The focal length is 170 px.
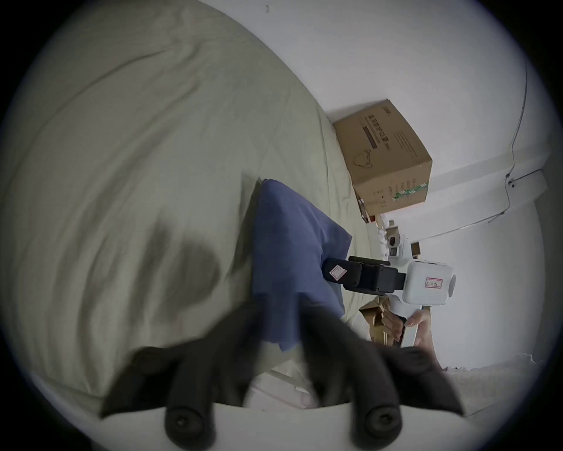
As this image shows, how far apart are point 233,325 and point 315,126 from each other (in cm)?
67.2

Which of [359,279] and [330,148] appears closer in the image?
[359,279]

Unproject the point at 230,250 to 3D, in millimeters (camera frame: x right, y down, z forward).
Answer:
(-48, 23, 150)

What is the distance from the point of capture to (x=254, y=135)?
0.229 m

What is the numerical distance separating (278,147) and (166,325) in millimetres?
294

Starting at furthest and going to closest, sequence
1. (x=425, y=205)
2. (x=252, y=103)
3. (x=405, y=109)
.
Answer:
1. (x=425, y=205)
2. (x=405, y=109)
3. (x=252, y=103)

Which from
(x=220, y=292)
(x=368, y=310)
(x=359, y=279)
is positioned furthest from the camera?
(x=368, y=310)

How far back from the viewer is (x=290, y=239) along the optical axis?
0.516 ft

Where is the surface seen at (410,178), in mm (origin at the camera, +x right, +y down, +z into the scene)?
(723, -272, 734)

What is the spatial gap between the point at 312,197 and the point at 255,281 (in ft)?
0.762

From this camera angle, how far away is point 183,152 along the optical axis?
0.130 meters

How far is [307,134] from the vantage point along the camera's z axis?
1.429 ft

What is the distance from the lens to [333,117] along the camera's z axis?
3.372 ft

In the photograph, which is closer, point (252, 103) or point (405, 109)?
point (252, 103)

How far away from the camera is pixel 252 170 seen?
0.674ft

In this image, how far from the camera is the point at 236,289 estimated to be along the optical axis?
144 millimetres

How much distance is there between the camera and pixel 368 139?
0.852 meters

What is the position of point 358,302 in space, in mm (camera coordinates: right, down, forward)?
(244, 244, 461)

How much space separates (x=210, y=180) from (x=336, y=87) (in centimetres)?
114.0

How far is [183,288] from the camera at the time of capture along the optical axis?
10.6 cm

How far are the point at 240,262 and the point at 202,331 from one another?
74 mm

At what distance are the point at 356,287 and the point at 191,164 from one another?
10.12 inches
